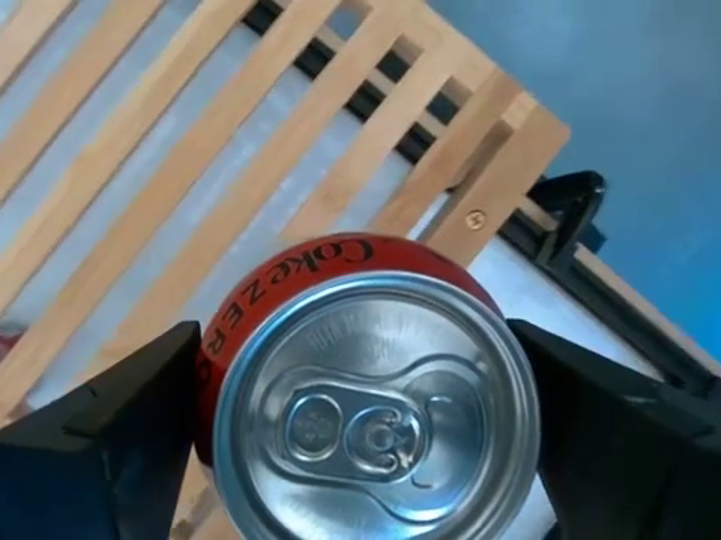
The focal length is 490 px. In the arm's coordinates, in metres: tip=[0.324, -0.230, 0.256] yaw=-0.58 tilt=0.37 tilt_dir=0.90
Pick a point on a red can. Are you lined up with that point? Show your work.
Red can: pixel (374, 420)
Going straight down, the gripper lands at: (359, 352)
Offset right in the picture: about 0.000 m
Offset up in the picture: about -0.007 m
Picture right, in the arm's axes = (cos(yaw), sin(yaw)) = (cos(-0.58), sin(-0.58)) = (0.836, -0.548)
Picture up, in the arm's axes = (-sin(yaw), cos(yaw)) = (0.548, 0.836)
Move = offset right * picture right + offset up * picture up = 0.000 * (0.836, -0.548) + (-0.007) * (0.548, 0.836) = (-0.004, -0.006) m
New position = tip + move = (0.324, -0.230) + (-0.004, -0.006) = (0.320, -0.236) m
Distance to move = sqrt((-0.004)^2 + (-0.006)^2) = 0.007 m
Lined up (within 0.02 m)? 0.007 < 0.02, so yes
